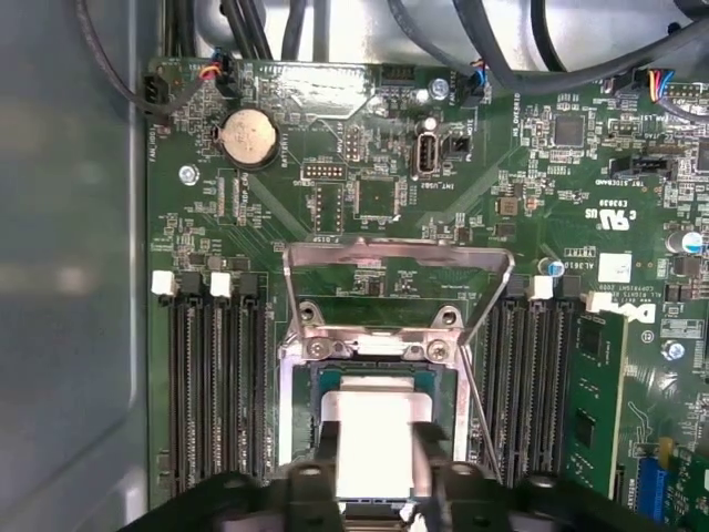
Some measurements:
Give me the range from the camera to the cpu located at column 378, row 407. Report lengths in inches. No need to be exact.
Roughly 6 in.
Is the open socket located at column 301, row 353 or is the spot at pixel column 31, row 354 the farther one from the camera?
The open socket located at column 301, row 353.
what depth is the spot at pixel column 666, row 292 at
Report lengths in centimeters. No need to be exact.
Roughly 18 cm.
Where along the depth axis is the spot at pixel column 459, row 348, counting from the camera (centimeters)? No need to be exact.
Roughly 17 cm.
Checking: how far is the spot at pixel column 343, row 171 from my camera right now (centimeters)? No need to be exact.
Roughly 17 cm.
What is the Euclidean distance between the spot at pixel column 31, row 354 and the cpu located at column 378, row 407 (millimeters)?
Roughly 107 mm.
